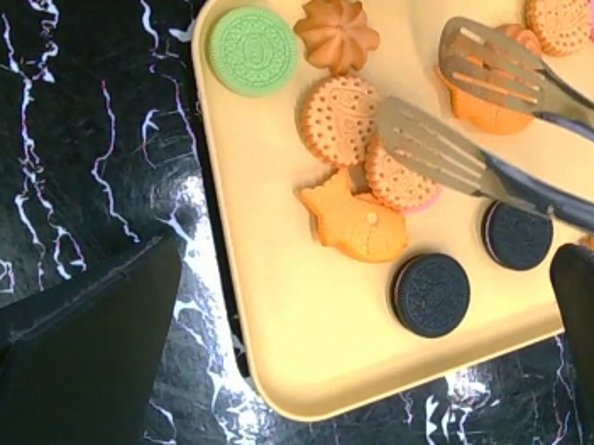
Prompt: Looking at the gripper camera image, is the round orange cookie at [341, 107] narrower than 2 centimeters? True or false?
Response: false

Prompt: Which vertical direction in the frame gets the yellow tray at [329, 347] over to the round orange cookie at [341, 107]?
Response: up

